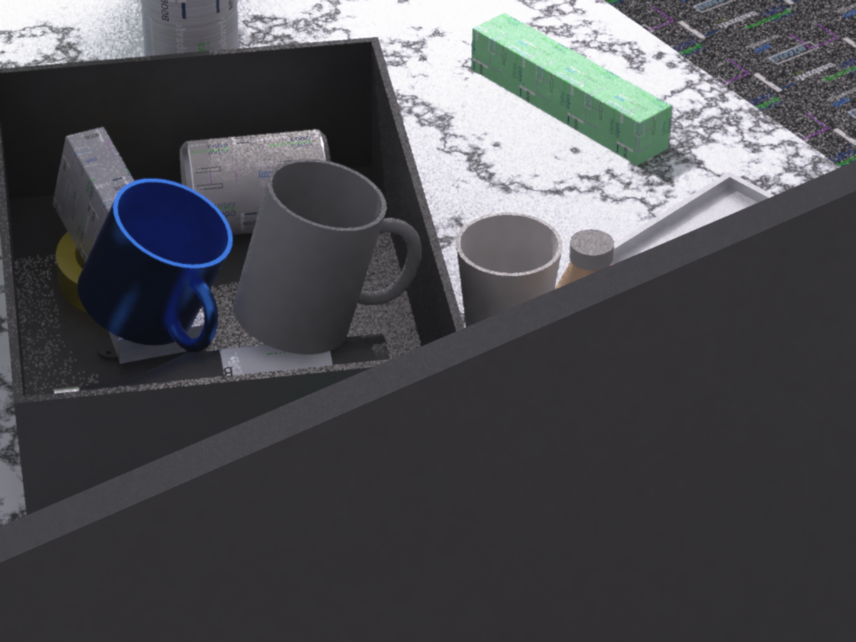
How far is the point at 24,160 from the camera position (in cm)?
207.3

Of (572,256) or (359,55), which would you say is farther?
(359,55)

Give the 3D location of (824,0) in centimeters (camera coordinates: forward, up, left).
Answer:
(384.9, 46.2, -57.1)

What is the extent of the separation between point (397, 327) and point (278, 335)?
0.164m

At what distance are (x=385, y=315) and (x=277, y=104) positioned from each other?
21.2 cm

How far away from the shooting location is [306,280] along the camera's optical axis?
1.799m

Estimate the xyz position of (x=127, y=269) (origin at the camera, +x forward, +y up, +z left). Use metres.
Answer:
(1.837, 0.035, 0.207)

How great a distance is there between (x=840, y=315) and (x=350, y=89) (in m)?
0.759

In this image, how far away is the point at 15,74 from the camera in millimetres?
2025

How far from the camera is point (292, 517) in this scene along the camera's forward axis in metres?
1.227

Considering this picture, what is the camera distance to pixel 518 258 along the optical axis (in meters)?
1.930

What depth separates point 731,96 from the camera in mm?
2224

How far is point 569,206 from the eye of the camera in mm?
2098

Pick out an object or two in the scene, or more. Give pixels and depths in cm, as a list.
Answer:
- box [572,88]: 216.2 cm

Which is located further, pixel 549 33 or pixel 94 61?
pixel 549 33

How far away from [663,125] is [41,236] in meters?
0.502

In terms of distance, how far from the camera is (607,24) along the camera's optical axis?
2.311 meters

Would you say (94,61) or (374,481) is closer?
(374,481)
